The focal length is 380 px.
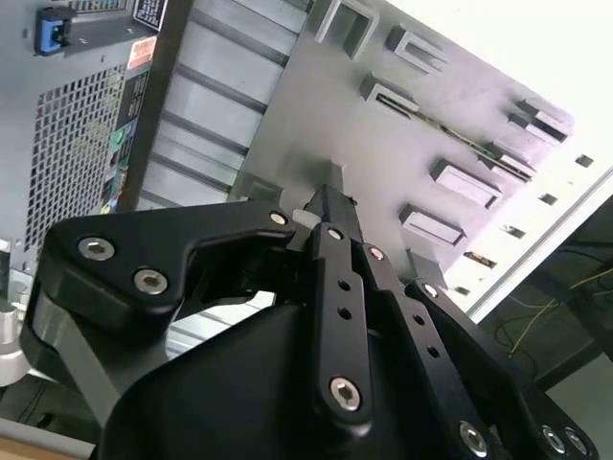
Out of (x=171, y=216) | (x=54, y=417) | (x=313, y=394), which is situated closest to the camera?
(x=313, y=394)

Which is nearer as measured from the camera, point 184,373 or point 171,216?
point 184,373

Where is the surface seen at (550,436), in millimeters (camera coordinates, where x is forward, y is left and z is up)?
(80, -52, -45)

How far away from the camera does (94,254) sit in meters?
0.07

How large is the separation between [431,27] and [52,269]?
27.7 centimetres

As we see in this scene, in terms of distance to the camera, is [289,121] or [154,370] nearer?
[154,370]

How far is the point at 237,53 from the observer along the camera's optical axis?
0.28 metres

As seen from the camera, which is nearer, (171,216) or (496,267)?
(171,216)

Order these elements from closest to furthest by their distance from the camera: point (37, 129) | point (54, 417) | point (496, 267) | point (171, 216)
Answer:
point (171, 216), point (37, 129), point (496, 267), point (54, 417)

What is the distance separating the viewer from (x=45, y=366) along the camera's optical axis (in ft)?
0.26

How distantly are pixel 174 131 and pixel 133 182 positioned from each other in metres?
0.06

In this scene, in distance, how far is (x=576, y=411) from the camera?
65.65 inches

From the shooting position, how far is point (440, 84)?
27.7cm

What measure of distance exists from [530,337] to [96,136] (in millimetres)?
1802

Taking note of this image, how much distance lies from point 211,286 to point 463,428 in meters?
0.07

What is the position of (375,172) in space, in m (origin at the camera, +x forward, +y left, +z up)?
(0.315, -0.059, 0.045)

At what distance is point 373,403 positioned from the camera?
66 millimetres

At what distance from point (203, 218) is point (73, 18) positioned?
12.9 centimetres

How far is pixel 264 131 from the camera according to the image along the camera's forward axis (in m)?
0.30

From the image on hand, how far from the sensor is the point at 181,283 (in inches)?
2.98

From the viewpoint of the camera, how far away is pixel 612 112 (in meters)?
0.29

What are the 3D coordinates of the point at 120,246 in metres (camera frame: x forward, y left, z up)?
(0.076, 0.037, -0.004)

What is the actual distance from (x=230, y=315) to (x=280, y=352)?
0.36 m
